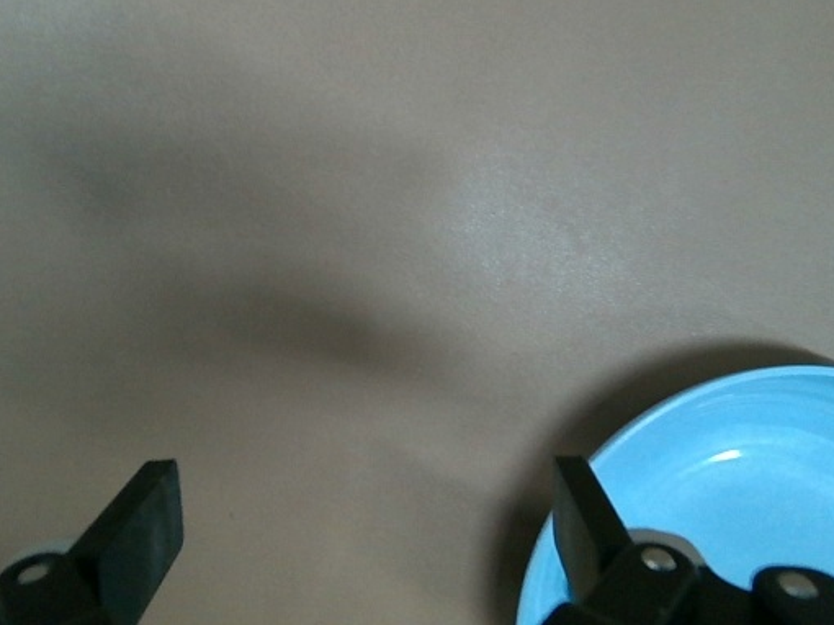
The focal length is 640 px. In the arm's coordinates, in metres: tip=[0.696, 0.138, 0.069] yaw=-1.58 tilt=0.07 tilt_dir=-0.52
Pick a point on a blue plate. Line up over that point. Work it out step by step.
Blue plate: pixel (764, 493)
Spot straight below the gripper: (371, 385)
Offset right in the image ~ 0.149 m
Offset up in the image ~ -0.045 m
Image right, in the arm's axes = (cos(yaw), sin(yaw)) = (cos(-1.58), sin(-1.58)) = (-0.009, -1.000)
Image up, in the arm's axes = (-sin(yaw), cos(yaw)) = (1.000, -0.009)
Move = offset right * image right + offset up * image up = 0.149 * (-0.009, -1.000) + (-0.045) * (1.000, -0.009) = (-0.046, -0.149) m
Goal = tip + move = (0.696, 0.138) + (-0.046, -0.149) = (0.650, -0.011) m
Distance to move = sqrt((-0.046)**2 + (-0.149)**2) = 0.156 m
Lined up to begin with (within 0.02 m)? 0.156 >= 0.02, so no
